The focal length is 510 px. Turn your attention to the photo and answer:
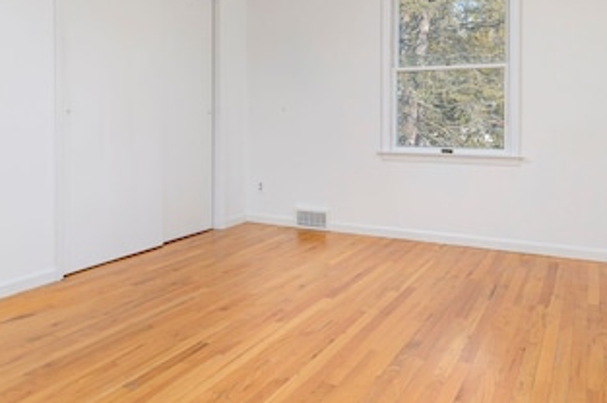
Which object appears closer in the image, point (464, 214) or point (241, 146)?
point (464, 214)

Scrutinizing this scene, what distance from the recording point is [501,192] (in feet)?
14.2

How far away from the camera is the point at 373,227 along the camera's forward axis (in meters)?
4.91

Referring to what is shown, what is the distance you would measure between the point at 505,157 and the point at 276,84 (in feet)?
7.53

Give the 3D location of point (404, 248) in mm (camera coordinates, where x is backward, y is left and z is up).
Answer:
(-4453, -845, -365)

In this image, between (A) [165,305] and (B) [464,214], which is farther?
(B) [464,214]

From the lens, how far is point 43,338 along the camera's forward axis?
8.76ft

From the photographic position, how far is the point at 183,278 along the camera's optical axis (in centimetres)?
365

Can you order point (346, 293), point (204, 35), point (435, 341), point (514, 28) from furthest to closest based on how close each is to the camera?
point (204, 35), point (514, 28), point (346, 293), point (435, 341)

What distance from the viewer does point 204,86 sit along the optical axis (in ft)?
16.1

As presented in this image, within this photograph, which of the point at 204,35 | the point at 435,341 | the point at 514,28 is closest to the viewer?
the point at 435,341

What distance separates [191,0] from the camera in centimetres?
459

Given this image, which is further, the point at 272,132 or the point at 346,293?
the point at 272,132

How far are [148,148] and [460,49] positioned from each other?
9.25ft

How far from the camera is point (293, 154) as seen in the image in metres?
5.19

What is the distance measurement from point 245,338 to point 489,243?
8.37 feet

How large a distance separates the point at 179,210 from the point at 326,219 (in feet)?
4.64

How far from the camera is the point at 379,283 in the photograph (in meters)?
3.56

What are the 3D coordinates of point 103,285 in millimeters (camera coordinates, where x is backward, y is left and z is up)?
(-3475, 1312, -527)

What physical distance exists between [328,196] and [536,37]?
91.1 inches

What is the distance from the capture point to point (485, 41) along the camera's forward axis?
4269 millimetres

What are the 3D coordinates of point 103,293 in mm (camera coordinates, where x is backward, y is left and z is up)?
(-3325, 1253, -551)

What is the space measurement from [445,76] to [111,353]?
11.2 feet
